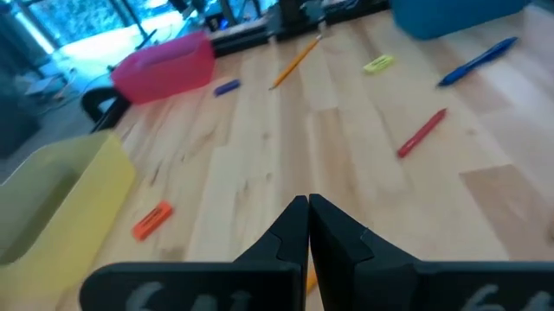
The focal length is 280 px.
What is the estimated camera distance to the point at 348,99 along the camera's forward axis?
380mm

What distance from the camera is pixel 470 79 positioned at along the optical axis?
0.339 metres

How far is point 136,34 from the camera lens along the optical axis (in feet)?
12.587

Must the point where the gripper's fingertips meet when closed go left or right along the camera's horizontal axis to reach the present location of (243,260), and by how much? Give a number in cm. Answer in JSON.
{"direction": "left", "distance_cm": 1.8}

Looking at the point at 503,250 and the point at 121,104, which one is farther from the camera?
the point at 121,104

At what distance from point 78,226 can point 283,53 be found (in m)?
0.436

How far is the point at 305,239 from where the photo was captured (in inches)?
2.71

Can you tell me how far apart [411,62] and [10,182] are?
546mm

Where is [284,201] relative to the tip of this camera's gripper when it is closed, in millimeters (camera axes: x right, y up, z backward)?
(-6, -25, -173)

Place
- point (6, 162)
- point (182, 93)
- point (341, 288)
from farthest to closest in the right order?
1. point (6, 162)
2. point (182, 93)
3. point (341, 288)

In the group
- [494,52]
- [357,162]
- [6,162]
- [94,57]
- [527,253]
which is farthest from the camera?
[94,57]

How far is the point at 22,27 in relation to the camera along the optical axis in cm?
350.3

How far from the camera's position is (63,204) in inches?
10.59

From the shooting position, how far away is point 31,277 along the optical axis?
0.247 metres

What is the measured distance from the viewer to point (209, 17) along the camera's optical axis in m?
2.318

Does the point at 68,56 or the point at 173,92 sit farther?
the point at 68,56

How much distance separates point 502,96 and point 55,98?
4.079 metres

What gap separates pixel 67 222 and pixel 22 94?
3.615 meters

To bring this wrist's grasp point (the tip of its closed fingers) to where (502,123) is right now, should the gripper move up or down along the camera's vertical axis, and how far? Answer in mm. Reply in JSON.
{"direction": "up", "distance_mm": 53}

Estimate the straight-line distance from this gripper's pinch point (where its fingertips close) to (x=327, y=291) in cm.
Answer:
3.7

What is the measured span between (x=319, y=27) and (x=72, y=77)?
425.2 centimetres

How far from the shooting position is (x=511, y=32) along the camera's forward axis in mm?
387

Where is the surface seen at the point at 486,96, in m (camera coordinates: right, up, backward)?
(0.233, 0.070, -0.312)

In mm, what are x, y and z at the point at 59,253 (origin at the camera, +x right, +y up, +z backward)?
(-207, -89, -260)

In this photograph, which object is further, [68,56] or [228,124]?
[68,56]

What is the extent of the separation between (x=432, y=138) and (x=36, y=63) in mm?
4696

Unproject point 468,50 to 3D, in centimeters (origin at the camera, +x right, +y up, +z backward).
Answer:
(26.2, 15.0, -38.5)
